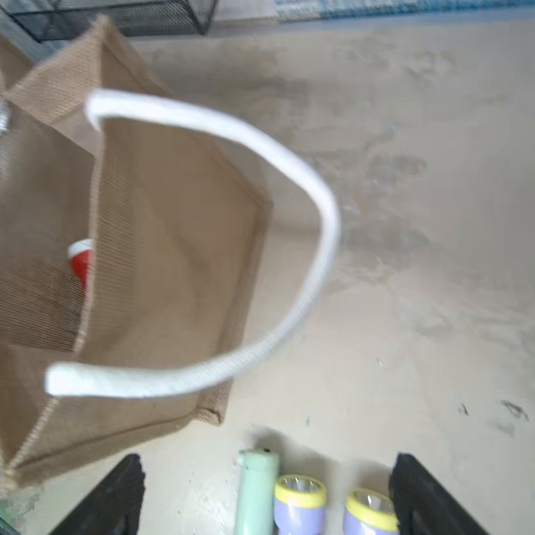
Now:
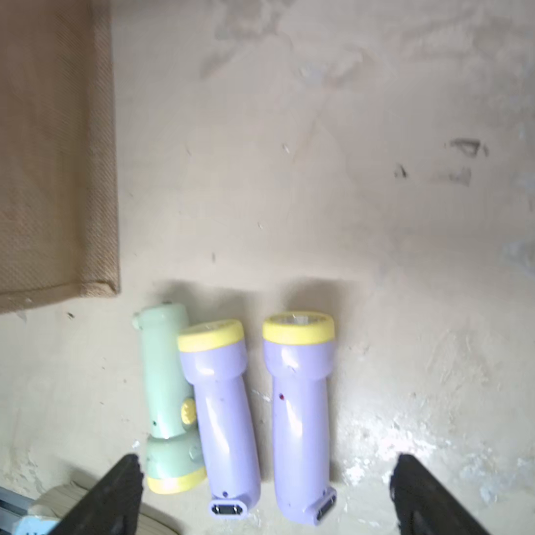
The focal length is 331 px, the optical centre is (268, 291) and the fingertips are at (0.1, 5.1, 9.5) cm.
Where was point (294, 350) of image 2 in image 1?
[372, 530]
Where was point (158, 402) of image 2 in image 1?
out of view
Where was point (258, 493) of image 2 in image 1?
out of view
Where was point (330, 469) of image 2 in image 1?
out of view
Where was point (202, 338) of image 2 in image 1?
[299, 496]
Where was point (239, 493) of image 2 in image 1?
out of view
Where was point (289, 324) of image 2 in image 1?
[367, 505]
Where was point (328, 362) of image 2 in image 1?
out of view
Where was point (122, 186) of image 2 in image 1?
[246, 343]
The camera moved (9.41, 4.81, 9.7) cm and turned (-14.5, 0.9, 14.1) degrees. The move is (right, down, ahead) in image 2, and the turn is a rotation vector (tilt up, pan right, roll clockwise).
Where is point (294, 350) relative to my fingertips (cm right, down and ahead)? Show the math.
In image 1: (372, 530)
Lens distortion: small
With the camera's turn undone = (372, 530) rotated by (14.5, -0.9, -14.1) degrees = (393, 394)
Disparity in x = 393 - 294 = 99 px
Pixels from centre = 393 - 268 = 125 px
Depth = (focal length * move right - pixels from centre * move ahead) / disparity = (331 * 9.41 - 125 * 9.7) / 99 = (3114.71 - 1212.5) / 99 = 1902.21 / 99 = 19.2 cm
Right of the camera: about 1.5 cm
Down from the camera: about 3.2 cm
Offset = (right, down, depth) - fingertips = (1.5, 3.2, 19.2) - (0.1, 5.1, 9.5) = (1.4, -1.9, 9.7) cm
Between the fingers? no
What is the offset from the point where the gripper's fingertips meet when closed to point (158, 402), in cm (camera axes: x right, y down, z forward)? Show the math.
In image 1: out of view, so can't triangulate
Estimated depth: about 23.2 cm
Right of the camera: about -7.7 cm
Down from the camera: about 7.3 cm
Offset = (right, down, depth) - fingertips = (-7.7, 7.3, 23.2) - (0.1, 5.1, 9.5) = (-7.8, 2.2, 13.7) cm
Between the fingers? no
